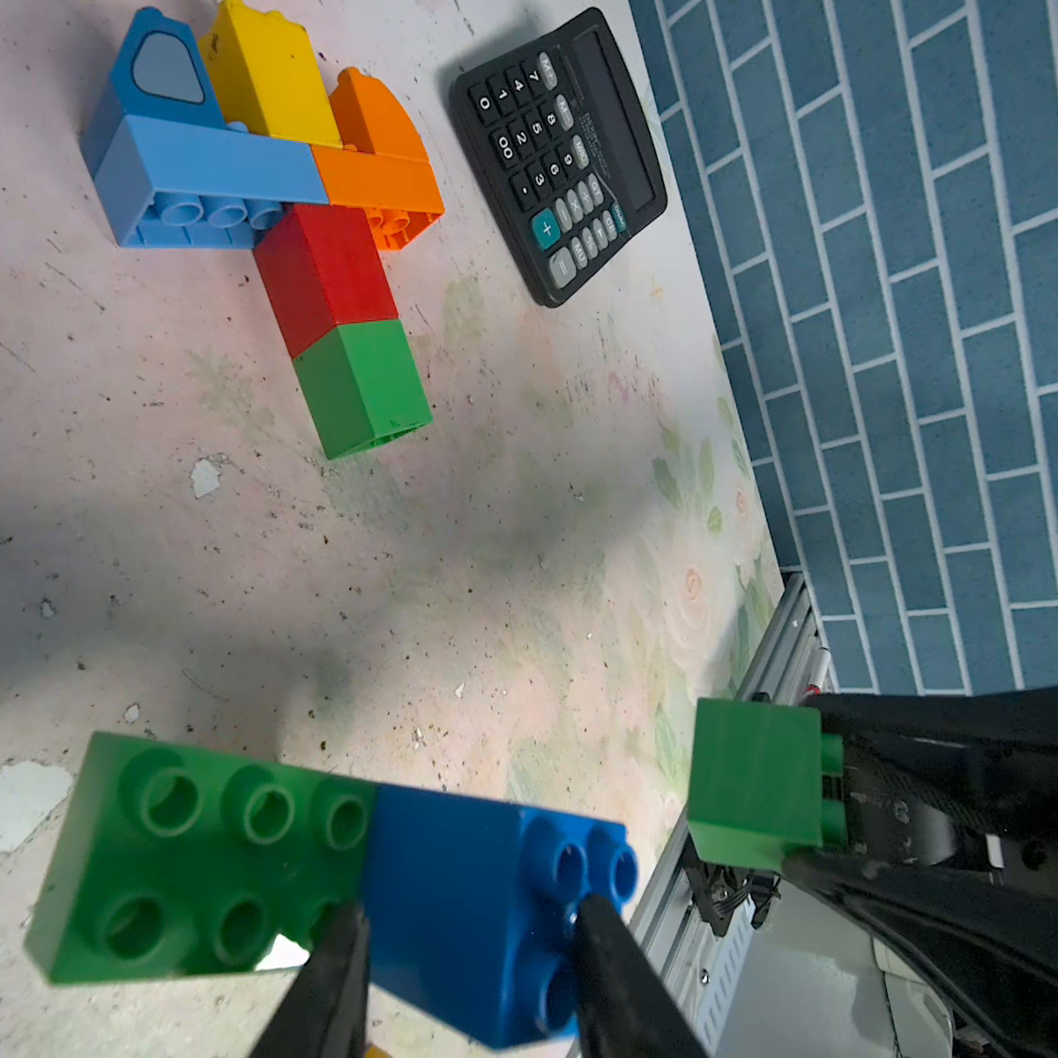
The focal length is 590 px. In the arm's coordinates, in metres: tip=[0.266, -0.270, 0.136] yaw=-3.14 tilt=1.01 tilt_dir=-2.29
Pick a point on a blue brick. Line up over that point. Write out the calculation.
Blue brick: at (482, 967)
Going straight down, the gripper lands at: (471, 903)
Offset right in the image: about -0.003 m
Offset up in the image: about -0.007 m
Image right, in the arm's axes = (cos(yaw), sin(yaw)) = (cos(-3.14), sin(-3.14)) = (-1.000, -0.002)
Image up, in the arm's axes = (-sin(yaw), cos(yaw)) = (0.002, -1.000)
Move = offset right * image right + offset up * image up = -0.003 * (-1.000, -0.002) + (-0.007) * (0.002, -1.000) = (0.003, 0.007) m
New position = tip + move = (0.266, -0.270) + (0.003, 0.007) = (0.269, -0.263) m
Distance to move = sqrt(0.003^2 + 0.007^2) = 0.008 m
Lined up before the move (within 0.02 m)? 0.008 < 0.02, so yes
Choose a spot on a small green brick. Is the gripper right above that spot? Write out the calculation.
Small green brick: at (212, 850)
Going straight down, the gripper lands at: (471, 903)
Offset right in the image: about -0.032 m
Offset up in the image: about 0.008 m
Image right, in the arm's axes = (cos(yaw), sin(yaw)) = (cos(-3.14), sin(-3.14)) = (-1.000, -0.002)
Image up, in the arm's axes = (-sin(yaw), cos(yaw)) = (0.002, -1.000)
Move = offset right * image right + offset up * image up = -0.032 * (-1.000, -0.002) + 0.008 * (0.002, -1.000) = (0.032, -0.008) m
New position = tip + move = (0.266, -0.270) + (0.032, -0.008) = (0.298, -0.278) m
Distance to move = sqrt(0.032^2 + (-0.008)^2) = 0.033 m
Lined up (within 0.02 m)? 0.033 >= 0.02, so no
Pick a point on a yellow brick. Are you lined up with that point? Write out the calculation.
Yellow brick: at (258, 56)
Going straight down, the gripper lands at: (471, 903)
Offset right in the image: about -0.011 m
Offset up in the image: about 0.224 m
Image right, in the arm's axes = (cos(yaw), sin(yaw)) = (cos(-3.14), sin(-3.14)) = (-1.000, -0.002)
Image up, in the arm's axes = (-sin(yaw), cos(yaw)) = (0.002, -1.000)
Move = offset right * image right + offset up * image up = -0.011 * (-1.000, -0.002) + 0.224 * (0.002, -1.000) = (0.011, -0.224) m
New position = tip + move = (0.266, -0.270) + (0.011, -0.224) = (0.277, -0.494) m
Distance to move = sqrt(0.011^2 + (-0.224)^2) = 0.224 m
Lined up (within 0.02 m)? 0.224 >= 0.02, so no
